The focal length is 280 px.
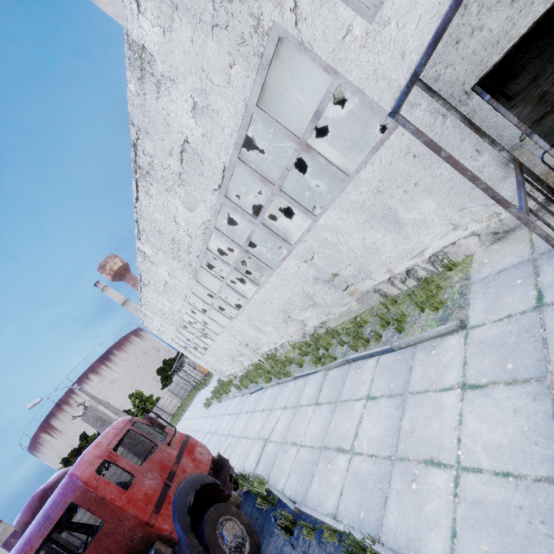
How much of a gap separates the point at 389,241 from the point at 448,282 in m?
1.40

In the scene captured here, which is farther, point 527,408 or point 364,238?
point 364,238

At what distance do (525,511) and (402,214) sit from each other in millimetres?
4449

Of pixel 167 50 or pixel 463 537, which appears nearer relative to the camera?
pixel 463 537

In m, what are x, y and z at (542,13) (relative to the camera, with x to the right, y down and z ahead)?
(2.93, -2.91, 3.05)

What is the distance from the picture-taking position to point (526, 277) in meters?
3.98

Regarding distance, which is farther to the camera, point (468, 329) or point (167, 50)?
point (167, 50)

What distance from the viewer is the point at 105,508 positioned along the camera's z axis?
4262 millimetres

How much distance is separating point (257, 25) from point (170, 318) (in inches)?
603

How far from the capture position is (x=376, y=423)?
15.6 feet

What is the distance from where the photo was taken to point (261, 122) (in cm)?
1279

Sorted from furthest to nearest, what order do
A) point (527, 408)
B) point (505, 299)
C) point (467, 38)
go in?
point (505, 299) → point (467, 38) → point (527, 408)

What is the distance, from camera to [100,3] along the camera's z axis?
25.1m

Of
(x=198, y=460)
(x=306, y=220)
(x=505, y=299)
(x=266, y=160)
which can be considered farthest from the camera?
(x=306, y=220)

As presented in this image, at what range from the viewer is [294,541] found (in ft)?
15.4

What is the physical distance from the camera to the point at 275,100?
12.6m

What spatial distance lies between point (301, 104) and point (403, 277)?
15.3m

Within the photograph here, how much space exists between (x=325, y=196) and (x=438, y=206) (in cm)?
901

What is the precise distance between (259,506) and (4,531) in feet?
377

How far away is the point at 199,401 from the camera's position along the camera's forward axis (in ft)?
97.5

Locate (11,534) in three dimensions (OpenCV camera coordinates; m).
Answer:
(-69.56, 67.52, 72.62)

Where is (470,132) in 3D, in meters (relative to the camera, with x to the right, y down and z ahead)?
(2.83, -2.12, 4.06)

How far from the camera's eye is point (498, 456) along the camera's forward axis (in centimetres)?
291
